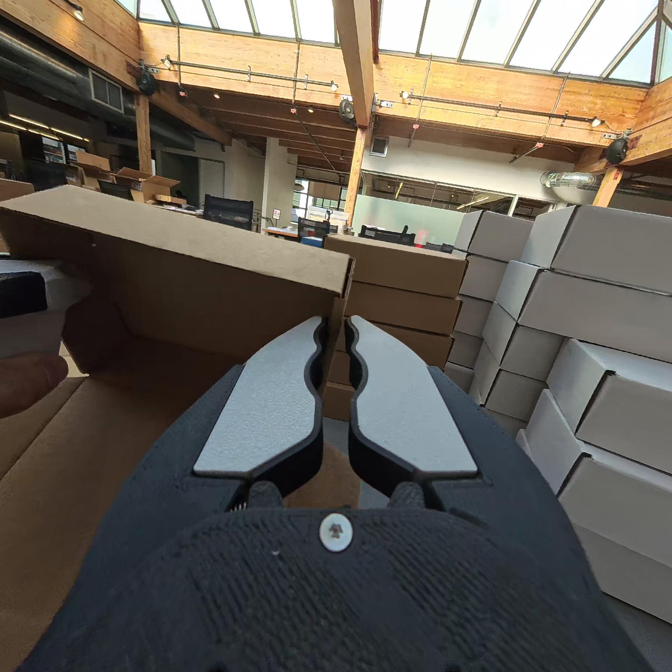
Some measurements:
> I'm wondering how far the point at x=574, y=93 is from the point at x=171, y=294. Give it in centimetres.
~755.6 centimetres
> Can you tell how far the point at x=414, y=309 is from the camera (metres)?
0.312 metres.
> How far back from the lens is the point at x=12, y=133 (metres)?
It's 4.707 metres away.
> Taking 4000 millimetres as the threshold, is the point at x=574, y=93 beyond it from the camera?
yes
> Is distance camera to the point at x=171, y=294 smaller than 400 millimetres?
yes
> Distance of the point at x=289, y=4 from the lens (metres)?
The depth is 4.875 metres.
